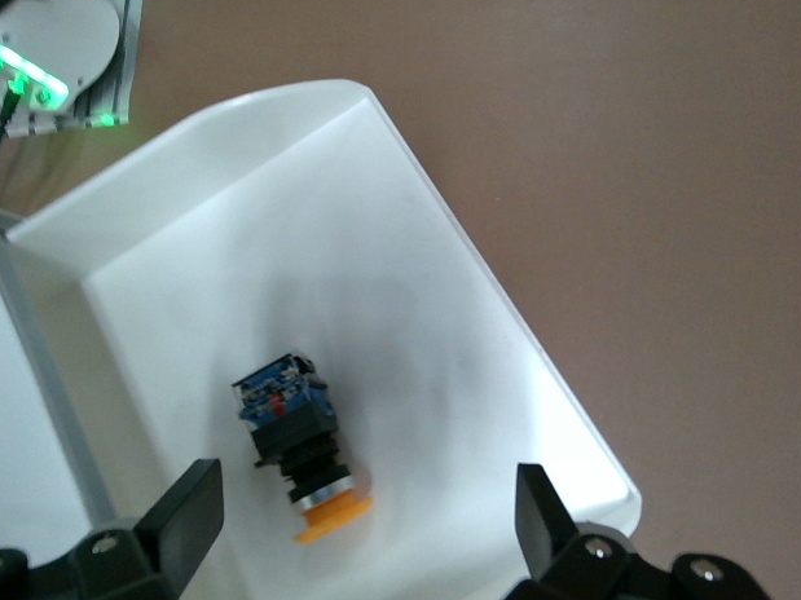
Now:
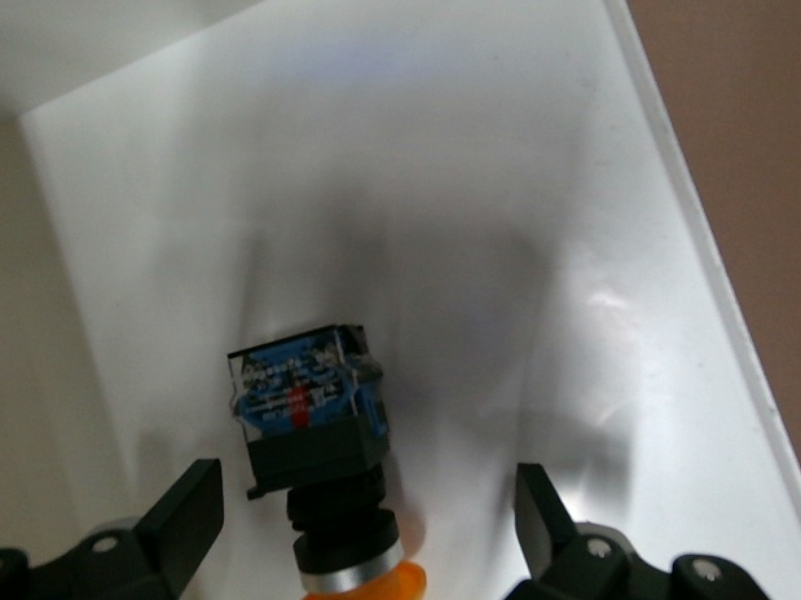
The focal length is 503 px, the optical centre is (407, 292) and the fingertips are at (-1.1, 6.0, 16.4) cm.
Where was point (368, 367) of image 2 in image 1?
[316, 382]
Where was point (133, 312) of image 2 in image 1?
[167, 384]
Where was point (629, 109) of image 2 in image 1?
[433, 208]
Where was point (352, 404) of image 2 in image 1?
[306, 395]
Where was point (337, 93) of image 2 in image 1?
[272, 230]
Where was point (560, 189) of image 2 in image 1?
[407, 257]
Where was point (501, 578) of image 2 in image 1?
[416, 489]
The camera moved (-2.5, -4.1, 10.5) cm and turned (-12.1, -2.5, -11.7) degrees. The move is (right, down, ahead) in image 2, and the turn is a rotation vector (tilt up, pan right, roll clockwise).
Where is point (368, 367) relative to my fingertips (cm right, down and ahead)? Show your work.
In image 1: (316, 382)
Lens distortion: small
Corrected for the turn = (316, 382) rotated by (12.1, 2.5, 11.7) degrees = (334, 258)
Parallax in y = 258 - 367 = -109 px
Pixels from centre = 258 - 292 = -34 px
Depth = (focal length × move down - pixels from centre × move ahead) / parallax = (503 × (-4.1) - (-34) × 10.5) / (-109) = (-2062.3 - (-357)) / (-109) = -1705.3 / (-109) = 15.6 cm
Right of the camera = (x - centre x) × depth / focal length = (368 - 407) × 15.6 / 503 = -1.2 cm
Down from the camera = (y - centre y) × depth / focal length = (367 - 292) × 15.6 / 503 = 2.3 cm
Offset = (right, down, depth) - fingertips = (-1.2, 2.3, 15.6) - (-1.1, 6.0, 16.4) = (-0.1, -3.7, -0.8) cm
Between the fingers? no
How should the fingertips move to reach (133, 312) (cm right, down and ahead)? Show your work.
In image 1: (167, 384)
Lens distortion: small
Corrected for the turn = (167, 384) rotated by (12.1, 2.5, 11.7) degrees = (192, 230)
Parallax in y = 230 - 312 = -82 px
Pixels from centre = 230 - 292 = -62 px
Depth = (focal length × move down - pixels from centre × move ahead) / parallax = (503 × (-4.1) - (-62) × 10.5) / (-82) = (-2062.3 - (-651)) / (-82) = -1411.3 / (-82) = 17.2 cm
Right of the camera = (x - centre x) × depth / focal length = (133 - 407) × 17.2 / 503 = -9.4 cm
Down from the camera = (y - centre y) × depth / focal length = (312 - 292) × 17.2 / 503 = 0.7 cm
Offset = (right, down, depth) - fingertips = (-9.4, 0.7, 17.2) - (-1.1, 6.0, 16.4) = (-8.3, -5.3, 0.8) cm
Between the fingers? no
